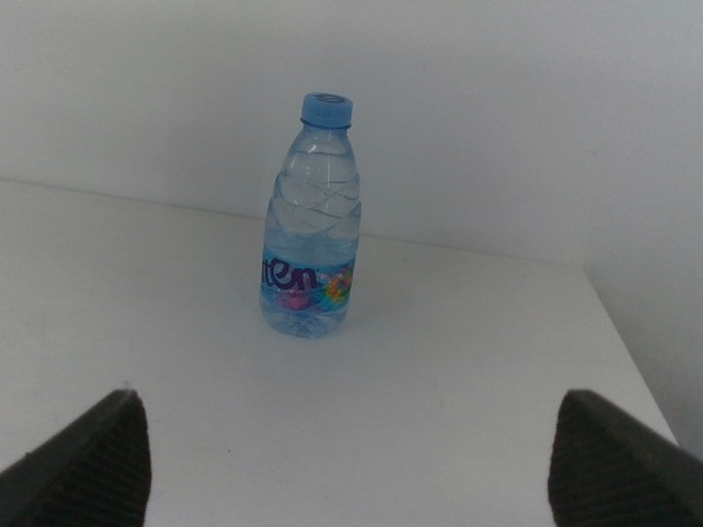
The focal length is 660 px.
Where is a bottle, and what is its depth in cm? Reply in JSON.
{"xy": [314, 207], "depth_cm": 42.2}
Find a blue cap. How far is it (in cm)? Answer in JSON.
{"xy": [327, 109], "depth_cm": 39.9}
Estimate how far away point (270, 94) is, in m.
0.604
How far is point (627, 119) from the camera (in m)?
0.579
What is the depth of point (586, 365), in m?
0.498
